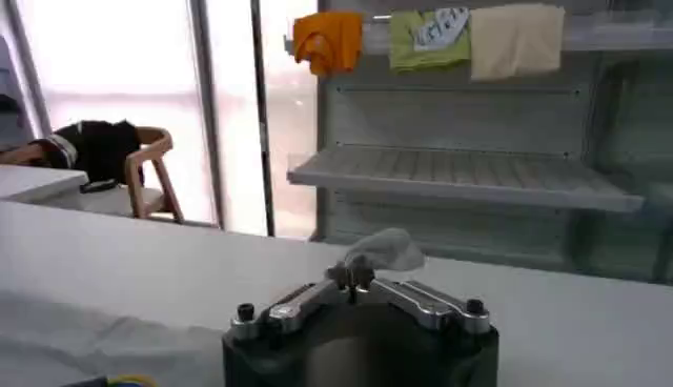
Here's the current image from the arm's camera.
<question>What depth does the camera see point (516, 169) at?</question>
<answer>around 1013 millimeters</answer>
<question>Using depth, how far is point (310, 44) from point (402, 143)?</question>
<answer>around 537 millimeters</answer>
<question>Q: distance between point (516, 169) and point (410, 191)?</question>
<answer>around 351 millimeters</answer>
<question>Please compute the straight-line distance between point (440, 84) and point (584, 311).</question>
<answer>around 992 millimeters</answer>
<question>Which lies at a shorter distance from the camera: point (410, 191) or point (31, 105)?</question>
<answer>point (410, 191)</answer>
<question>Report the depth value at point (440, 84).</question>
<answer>around 1173 millimeters</answer>
